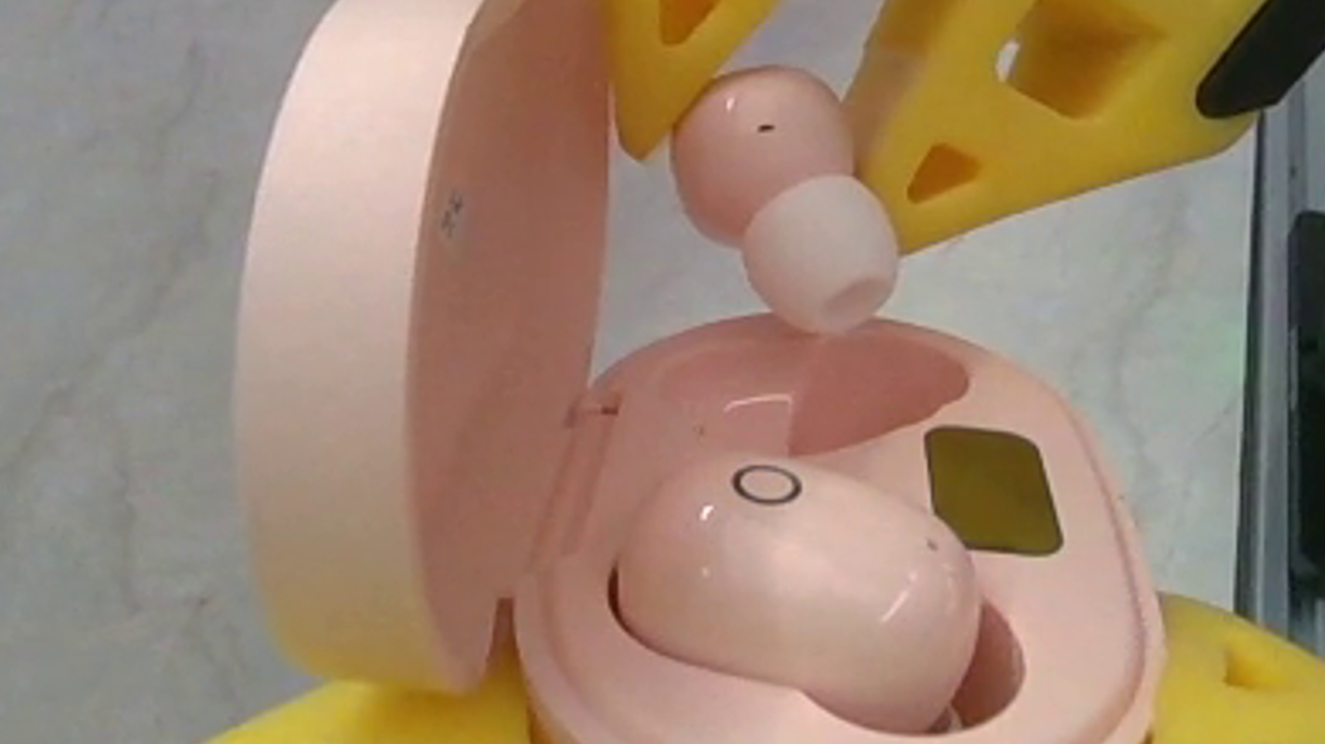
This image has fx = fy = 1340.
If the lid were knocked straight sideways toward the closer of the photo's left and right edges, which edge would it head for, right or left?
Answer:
left
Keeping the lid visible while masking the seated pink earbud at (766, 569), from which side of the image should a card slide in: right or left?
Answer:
right
